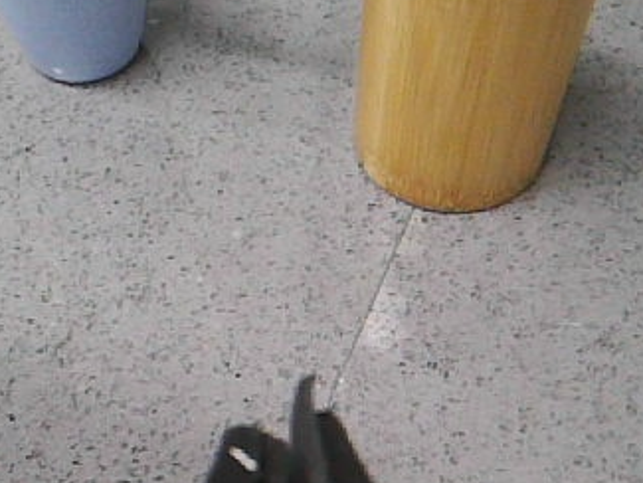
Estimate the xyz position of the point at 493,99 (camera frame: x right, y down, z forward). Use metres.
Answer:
(0.061, -0.050, 0.348)

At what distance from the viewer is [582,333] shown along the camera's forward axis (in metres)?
0.368

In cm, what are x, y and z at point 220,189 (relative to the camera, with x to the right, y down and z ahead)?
(-4.2, -2.2, 40.7)

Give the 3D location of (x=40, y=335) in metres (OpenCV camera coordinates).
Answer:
(-0.106, 0.035, 0.363)

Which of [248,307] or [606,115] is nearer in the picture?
[248,307]

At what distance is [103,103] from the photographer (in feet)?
1.427

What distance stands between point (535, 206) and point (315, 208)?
0.089 metres

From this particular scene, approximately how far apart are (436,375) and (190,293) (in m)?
0.098

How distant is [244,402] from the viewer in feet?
1.142

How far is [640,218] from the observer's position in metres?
0.401

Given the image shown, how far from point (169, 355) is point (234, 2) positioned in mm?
200

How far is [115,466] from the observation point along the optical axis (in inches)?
13.09

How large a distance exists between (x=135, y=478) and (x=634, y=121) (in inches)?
10.22

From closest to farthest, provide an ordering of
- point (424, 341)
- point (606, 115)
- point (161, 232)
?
point (424, 341)
point (161, 232)
point (606, 115)

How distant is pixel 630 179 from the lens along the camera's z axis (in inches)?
16.25

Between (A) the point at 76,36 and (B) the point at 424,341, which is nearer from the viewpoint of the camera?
(B) the point at 424,341

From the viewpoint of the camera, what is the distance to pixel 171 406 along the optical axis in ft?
1.136

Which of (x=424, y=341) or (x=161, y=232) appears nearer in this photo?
(x=424, y=341)

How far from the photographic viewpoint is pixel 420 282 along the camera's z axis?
38.0 centimetres

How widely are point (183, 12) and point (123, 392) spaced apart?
20.8 cm

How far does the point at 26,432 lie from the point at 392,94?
0.589 ft

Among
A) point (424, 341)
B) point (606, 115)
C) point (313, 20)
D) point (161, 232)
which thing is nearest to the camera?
point (424, 341)

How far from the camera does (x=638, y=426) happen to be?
34.6cm
